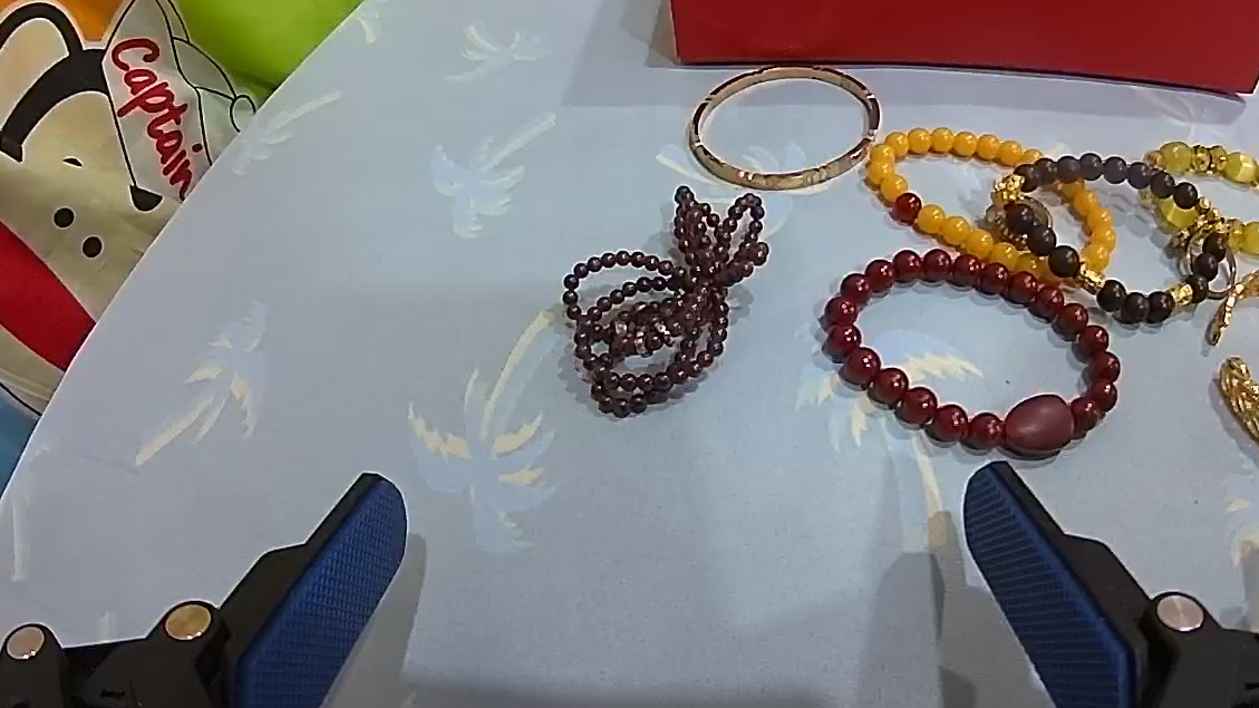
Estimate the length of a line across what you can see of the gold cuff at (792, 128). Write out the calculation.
Real span ≈ 5.8 cm
Edge pixels: (688, 128), (877, 128)
Apparent span = 877 − 688 = 189 px
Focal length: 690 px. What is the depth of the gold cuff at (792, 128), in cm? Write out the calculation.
Distance = focal length × real span / apparent span = 690 × 5.8 / 189 = 21.2 cm
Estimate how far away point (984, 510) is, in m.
0.102
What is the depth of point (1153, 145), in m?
0.189
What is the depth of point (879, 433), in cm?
13.6
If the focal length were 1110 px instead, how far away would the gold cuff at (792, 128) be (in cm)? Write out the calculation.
Distance = focal length × real span / apparent span = 1110 × 5.8 / 189 = 34.1 cm
